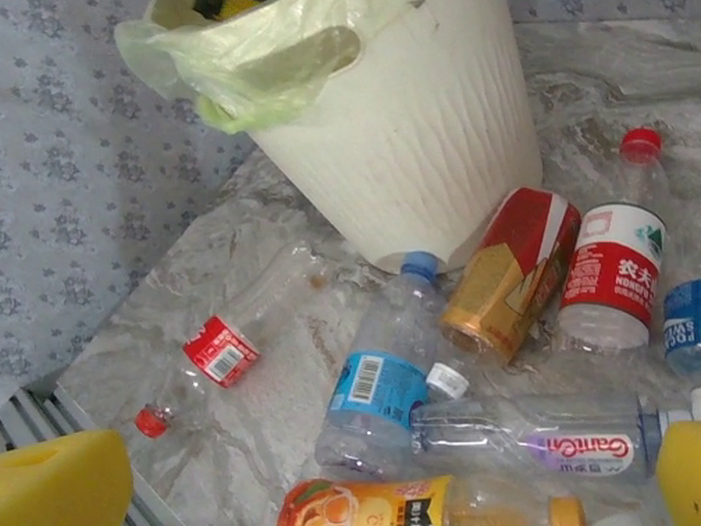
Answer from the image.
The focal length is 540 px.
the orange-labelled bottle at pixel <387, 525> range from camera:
34.6 cm
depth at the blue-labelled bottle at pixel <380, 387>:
40.1 cm
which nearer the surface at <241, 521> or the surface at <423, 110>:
the surface at <423, 110>
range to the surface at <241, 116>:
37.6 cm
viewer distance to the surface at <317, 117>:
35.7 cm
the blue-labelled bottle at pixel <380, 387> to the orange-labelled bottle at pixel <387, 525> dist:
9.3 cm
